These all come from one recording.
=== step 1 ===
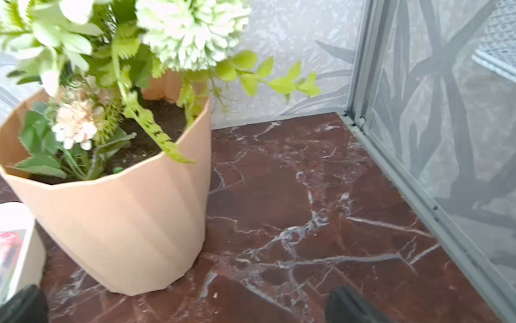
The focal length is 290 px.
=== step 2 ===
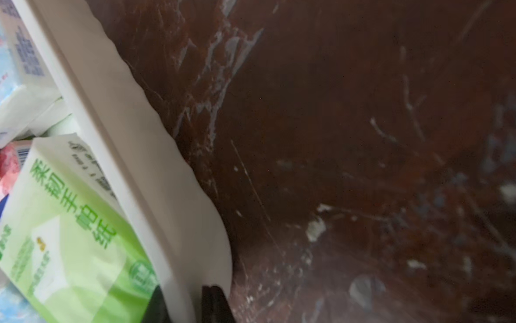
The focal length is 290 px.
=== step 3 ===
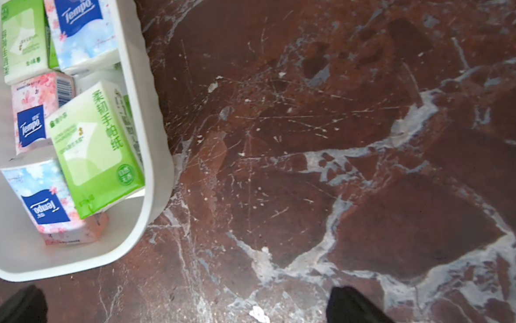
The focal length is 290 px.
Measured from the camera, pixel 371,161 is 22 cm away.
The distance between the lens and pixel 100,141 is 17 cm.
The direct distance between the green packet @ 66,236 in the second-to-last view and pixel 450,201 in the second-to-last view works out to 12 cm.
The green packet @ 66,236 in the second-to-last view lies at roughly 9 cm from the camera.
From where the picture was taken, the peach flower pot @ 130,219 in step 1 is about 22 cm away.
